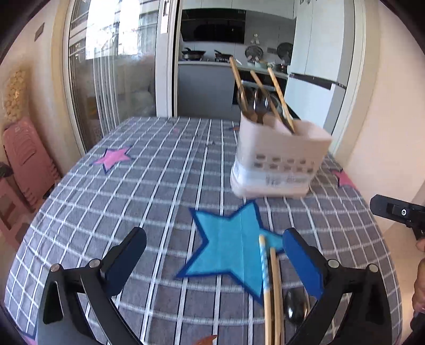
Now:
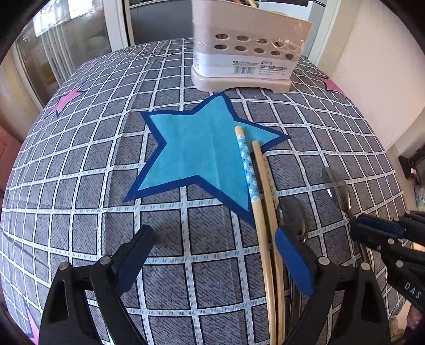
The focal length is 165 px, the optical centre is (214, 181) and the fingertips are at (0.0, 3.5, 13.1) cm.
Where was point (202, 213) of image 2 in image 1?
[229, 295]
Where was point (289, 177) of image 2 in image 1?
[292, 275]
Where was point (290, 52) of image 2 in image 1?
[311, 167]
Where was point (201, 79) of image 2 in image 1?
[238, 187]
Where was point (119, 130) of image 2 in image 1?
[171, 220]
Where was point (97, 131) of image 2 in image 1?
[149, 211]
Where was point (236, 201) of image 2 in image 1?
[253, 290]
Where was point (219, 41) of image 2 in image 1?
[258, 161]
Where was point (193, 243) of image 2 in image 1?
[221, 313]
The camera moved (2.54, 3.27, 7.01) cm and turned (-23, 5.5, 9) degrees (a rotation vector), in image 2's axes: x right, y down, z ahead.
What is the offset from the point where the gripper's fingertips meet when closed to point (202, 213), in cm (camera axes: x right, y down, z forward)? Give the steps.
Match in image 1: (229, 295)
Lens distortion: too large to triangulate
Depth by eye ≈ 12.6 cm
Right of the camera = (x - centre x) × depth / focal length = (202 - 214) × 12.6 / 165 = -0.9 cm
Down from the camera = (y - centre y) × depth / focal length = (213 - 181) × 12.6 / 165 = 2.4 cm
Offset = (right, down, depth) - fingertips = (-0.9, 2.4, 12.6) - (0.0, 3.5, 13.1) = (-0.9, -1.1, -0.5) cm
If I closed now, would that point be between the fingertips? maybe
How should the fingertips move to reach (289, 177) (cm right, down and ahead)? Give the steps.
Match in image 1: (292, 275)
Lens distortion: too large to triangulate
Depth by eye ≈ 14.4 cm
Right of the camera ≈ 7.1 cm
Down from the camera ≈ -0.4 cm
Offset = (right, down, depth) - fingertips = (7.1, -0.4, 14.4) - (0.0, 3.5, 13.1) = (7.1, -3.9, 1.3) cm
If I closed now, would that point be between the fingertips? no
